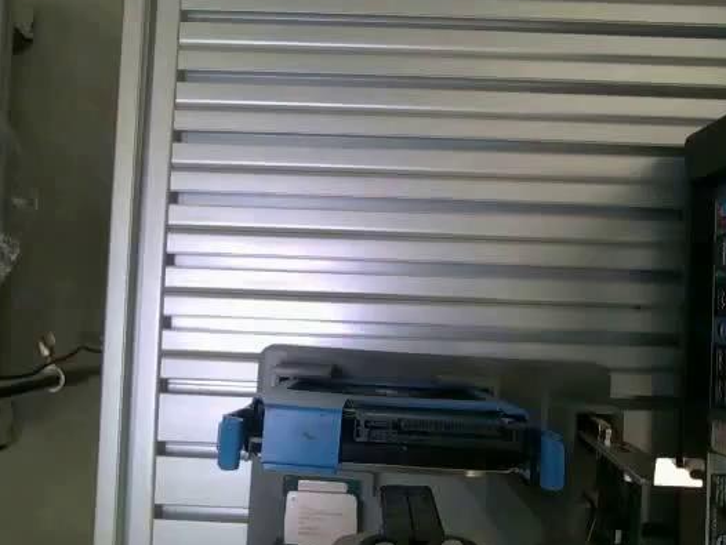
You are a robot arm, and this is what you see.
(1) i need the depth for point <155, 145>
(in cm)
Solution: around 35.1 centimetres
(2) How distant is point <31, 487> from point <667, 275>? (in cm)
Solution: around 132.7 centimetres
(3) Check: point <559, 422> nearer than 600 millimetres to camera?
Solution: yes
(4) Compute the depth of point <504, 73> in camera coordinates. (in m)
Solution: around 0.350 metres
